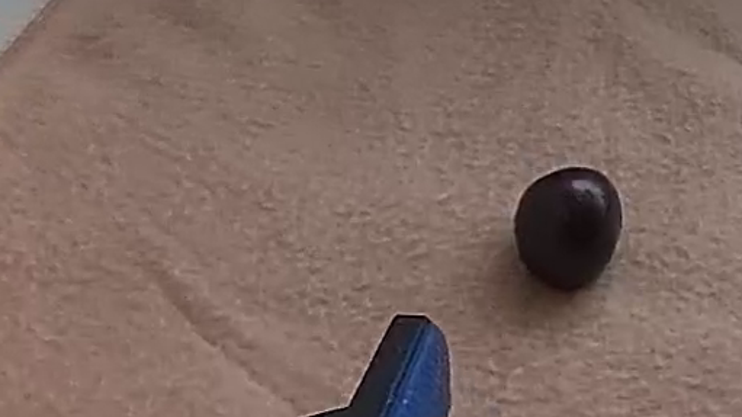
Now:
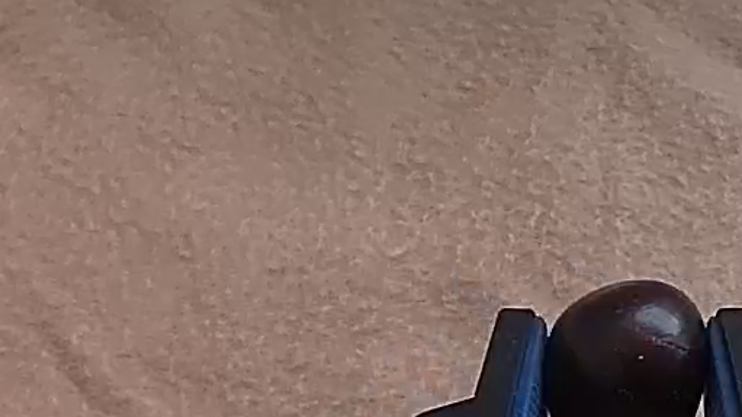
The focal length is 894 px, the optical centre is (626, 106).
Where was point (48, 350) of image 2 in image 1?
[155, 283]
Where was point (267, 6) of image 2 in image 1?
[320, 14]
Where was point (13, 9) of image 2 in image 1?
[102, 22]
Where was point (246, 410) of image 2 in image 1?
[323, 319]
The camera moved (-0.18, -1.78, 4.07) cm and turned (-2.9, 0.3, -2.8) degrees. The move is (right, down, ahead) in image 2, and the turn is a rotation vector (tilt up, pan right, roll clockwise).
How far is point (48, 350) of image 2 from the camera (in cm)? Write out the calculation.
Match in image 1: (155, 283)
Lens distortion: too large to triangulate
Estimated depth ≈ 12.4 cm
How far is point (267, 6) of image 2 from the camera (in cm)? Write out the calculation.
Match in image 1: (320, 14)
Lens distortion: too large to triangulate
Estimated depth ≈ 18.6 cm
